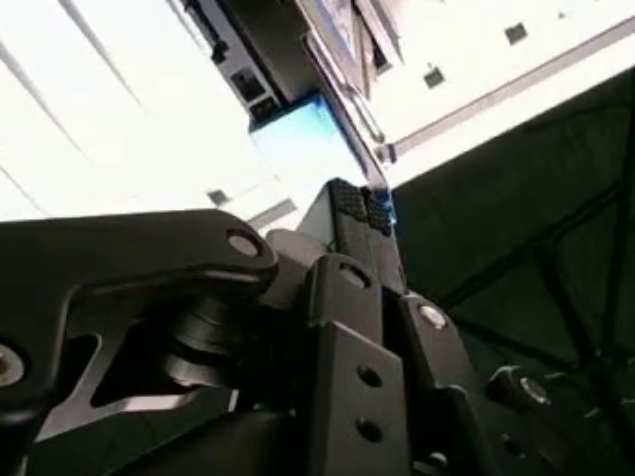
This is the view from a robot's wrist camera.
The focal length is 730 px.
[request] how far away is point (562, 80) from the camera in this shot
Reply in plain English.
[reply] Relative to the camera, point (562, 80) sits at a depth of 33.8 cm.
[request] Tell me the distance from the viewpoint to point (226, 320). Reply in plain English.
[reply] In camera coordinates, point (226, 320) has a depth of 11.1 cm.
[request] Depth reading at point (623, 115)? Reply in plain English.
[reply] In camera coordinates, point (623, 115) has a depth of 122.4 cm.
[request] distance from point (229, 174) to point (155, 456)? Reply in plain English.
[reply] From point (229, 174) to point (155, 456) it is 29.2 cm.
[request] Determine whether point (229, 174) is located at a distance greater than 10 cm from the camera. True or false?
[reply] true
